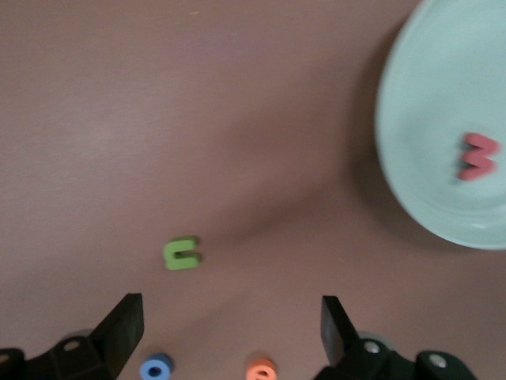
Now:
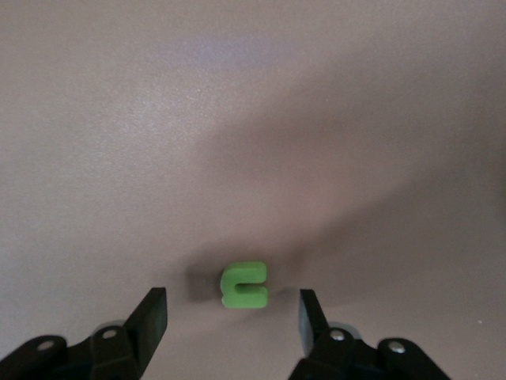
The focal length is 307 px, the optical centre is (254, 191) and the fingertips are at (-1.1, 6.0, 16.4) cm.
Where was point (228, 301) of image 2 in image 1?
[169, 265]
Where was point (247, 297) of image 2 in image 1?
[183, 261]
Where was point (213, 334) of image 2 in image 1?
[161, 290]
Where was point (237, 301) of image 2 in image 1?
[176, 264]
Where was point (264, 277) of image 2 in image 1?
[194, 246]
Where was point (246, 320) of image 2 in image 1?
[183, 277]
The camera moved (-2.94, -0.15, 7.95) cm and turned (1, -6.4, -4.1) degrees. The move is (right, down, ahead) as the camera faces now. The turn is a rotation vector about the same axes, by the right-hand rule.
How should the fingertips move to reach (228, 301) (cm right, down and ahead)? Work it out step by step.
Same point in image 1: (169, 265)
Lens distortion: small
Without the rotation = (169, 265) rotated by (-1, 6.4, 4.1) degrees = (200, 264)
Shift in y = 264 − 301 = -37 px
Pixels from centre = 264 − 191 = 73 px
Depth = (focal length × move down − pixels from centre × move ahead) ÷ shift = (307 × (-0.15) − 73 × 7.95) ÷ (-37) = (-46.05 − 580.35) ÷ (-37) = -626.4 ÷ (-37) = 16.9 cm
Right of the camera = (x − centre x) × depth ÷ focal length = (228 − 254) × 16.9 ÷ 307 = -1.4 cm
Down from the camera = (y − centre y) × depth ÷ focal length = (301 − 191) × 16.9 ÷ 307 = 6.1 cm
From the fingertips = (right, down, depth) − fingertips = (-1.4, 6.1, 16.9) − (-1.1, 6.0, 16.4) = (-0.3, 0.1, 0.5) cm
Between the fingers? maybe
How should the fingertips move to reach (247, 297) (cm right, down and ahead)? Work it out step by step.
Same point in image 1: (183, 261)
Lens distortion: small
Without the rotation = (183, 261) rotated by (-1, 6.4, 4.1) degrees = (213, 261)
Shift in y = 261 − 297 = -36 px
Pixels from centre = 261 − 191 = 70 px
Depth = (focal length × move down − pixels from centre × move ahead) ÷ shift = (307 × (-0.15) − 70 × 7.95) ÷ (-36) = (-46.05 − 556.5) ÷ (-36) = -602.55 ÷ (-36) = 16.7 cm
Right of the camera = (x − centre x) × depth ÷ focal length = (247 − 254) × 16.7 ÷ 307 = -0.4 cm
Down from the camera = (y − centre y) × depth ÷ focal length = (297 − 191) × 16.7 ÷ 307 = 5.8 cm
From the fingertips = (right, down, depth) − fingertips = (-0.4, 5.8, 16.7) − (-1.1, 6.0, 16.4) = (0.7, -0.2, 0.3) cm
Between the fingers? yes
